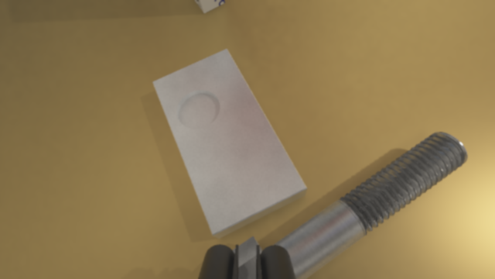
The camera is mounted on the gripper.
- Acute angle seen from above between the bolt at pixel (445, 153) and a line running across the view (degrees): 32
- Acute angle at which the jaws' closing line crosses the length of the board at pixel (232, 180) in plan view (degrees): 64
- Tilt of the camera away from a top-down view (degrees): 25
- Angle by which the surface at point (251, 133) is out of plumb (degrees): 90
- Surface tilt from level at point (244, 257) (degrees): 59
